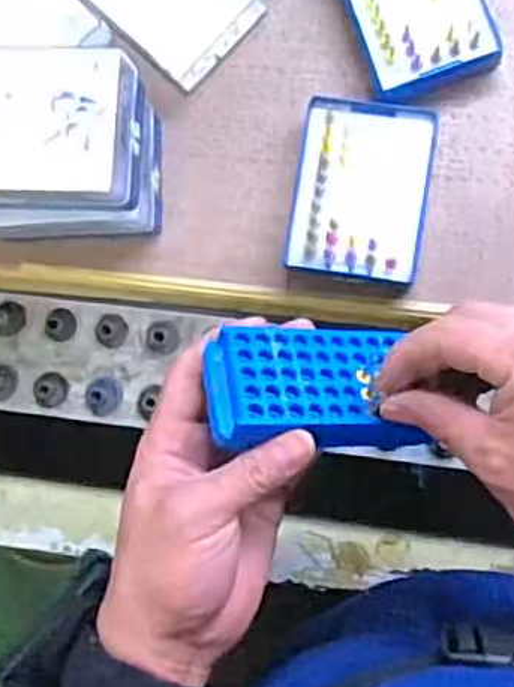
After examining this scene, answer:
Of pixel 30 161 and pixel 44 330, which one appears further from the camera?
pixel 44 330

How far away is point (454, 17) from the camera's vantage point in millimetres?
478

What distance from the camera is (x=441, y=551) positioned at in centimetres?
58.3

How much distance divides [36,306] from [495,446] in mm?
334

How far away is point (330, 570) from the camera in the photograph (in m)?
0.59

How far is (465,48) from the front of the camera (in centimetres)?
47.9

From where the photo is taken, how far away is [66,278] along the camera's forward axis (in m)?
0.55

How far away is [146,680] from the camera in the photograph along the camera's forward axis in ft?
1.25

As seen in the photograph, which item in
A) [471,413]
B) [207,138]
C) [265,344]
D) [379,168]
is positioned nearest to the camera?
[471,413]

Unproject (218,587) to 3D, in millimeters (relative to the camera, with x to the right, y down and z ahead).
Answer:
(-17, 107, 384)

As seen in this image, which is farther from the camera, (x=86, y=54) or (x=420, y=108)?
(x=420, y=108)

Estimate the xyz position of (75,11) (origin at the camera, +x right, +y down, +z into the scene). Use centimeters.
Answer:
(-11.5, -21.1, 52.4)

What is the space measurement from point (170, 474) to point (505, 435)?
6.21 inches

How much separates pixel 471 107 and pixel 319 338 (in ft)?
0.64

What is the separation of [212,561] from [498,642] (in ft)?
0.42

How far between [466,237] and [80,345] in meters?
0.26

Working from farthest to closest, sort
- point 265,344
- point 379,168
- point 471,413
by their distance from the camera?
point 379,168 → point 265,344 → point 471,413

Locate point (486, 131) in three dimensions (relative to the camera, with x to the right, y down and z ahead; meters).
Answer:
(0.142, -0.132, 0.504)

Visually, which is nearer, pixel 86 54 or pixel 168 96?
pixel 86 54

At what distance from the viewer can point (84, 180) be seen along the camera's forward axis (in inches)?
17.18

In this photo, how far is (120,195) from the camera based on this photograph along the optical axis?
1.480 feet

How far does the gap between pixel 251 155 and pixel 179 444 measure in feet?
0.68

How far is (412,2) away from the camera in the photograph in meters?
0.48
